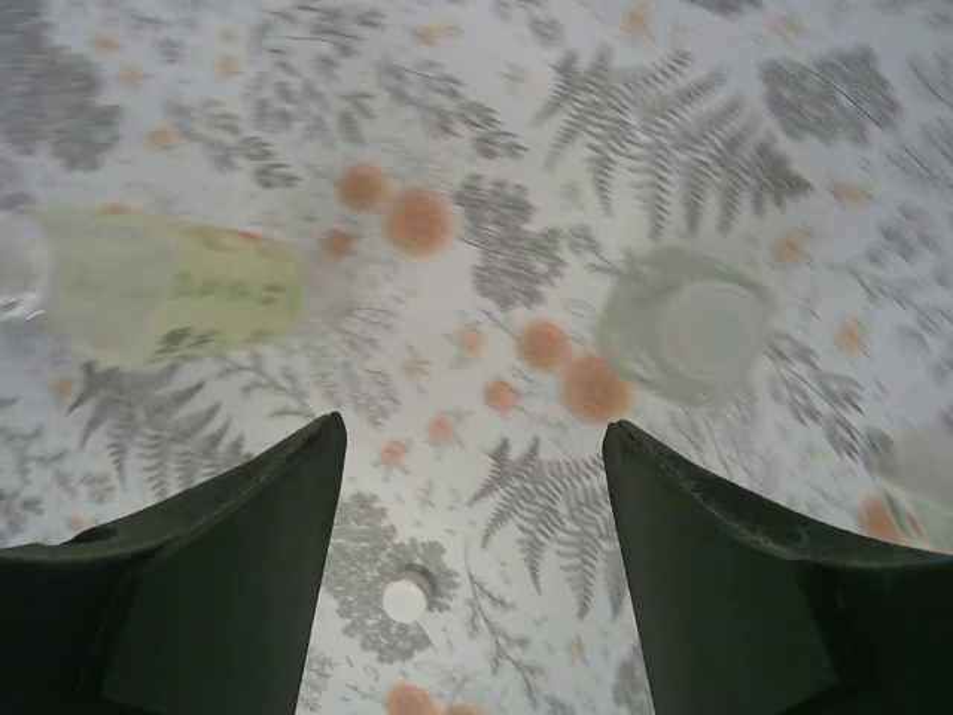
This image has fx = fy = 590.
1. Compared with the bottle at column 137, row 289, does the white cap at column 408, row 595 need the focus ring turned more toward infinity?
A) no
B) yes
B) yes
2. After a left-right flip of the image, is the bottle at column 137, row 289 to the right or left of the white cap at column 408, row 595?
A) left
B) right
B) right
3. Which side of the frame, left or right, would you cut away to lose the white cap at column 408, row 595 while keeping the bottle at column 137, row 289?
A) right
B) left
A) right
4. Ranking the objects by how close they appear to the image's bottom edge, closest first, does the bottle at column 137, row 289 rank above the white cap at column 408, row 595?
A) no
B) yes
A) no
